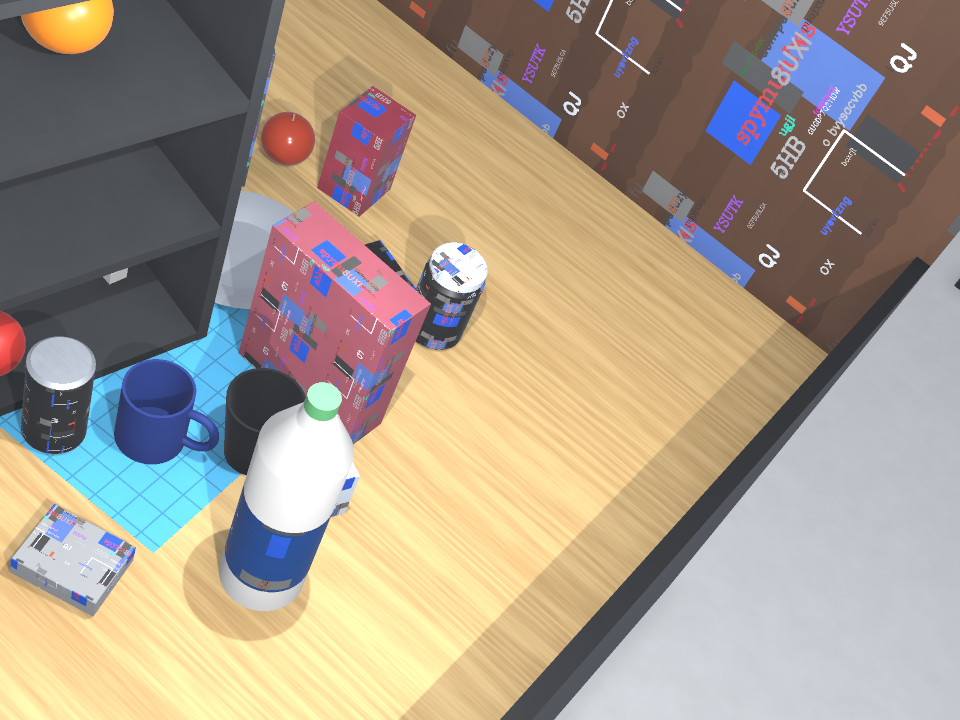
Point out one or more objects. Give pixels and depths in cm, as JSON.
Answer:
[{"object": "cup", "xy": [254, 409], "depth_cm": 149.7}, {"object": "jar", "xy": [450, 293], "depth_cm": 159.4}]

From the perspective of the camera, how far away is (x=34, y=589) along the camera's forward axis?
4.392ft

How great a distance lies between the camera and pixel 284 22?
77.52 inches

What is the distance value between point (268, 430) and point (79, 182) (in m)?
0.378

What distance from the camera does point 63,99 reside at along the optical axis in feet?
4.048

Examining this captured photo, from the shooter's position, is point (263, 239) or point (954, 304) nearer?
point (263, 239)

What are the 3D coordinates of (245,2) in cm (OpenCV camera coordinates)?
(-21.2, -32.3, 125.0)

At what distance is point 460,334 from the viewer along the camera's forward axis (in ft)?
5.471

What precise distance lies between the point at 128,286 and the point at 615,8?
728 mm

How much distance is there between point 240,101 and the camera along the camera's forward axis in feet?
4.265

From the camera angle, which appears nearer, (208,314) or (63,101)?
(63,101)

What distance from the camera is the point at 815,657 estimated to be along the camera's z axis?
235.7 cm

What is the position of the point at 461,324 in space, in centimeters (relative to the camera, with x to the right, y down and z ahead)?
(-2.2, -4.2, 164.4)

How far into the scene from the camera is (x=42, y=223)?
136.9 centimetres

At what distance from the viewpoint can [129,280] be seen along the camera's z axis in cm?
158.5

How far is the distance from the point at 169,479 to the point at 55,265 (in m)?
0.260

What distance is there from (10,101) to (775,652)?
1.618 meters

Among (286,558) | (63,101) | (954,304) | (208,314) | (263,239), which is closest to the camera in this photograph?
(63,101)
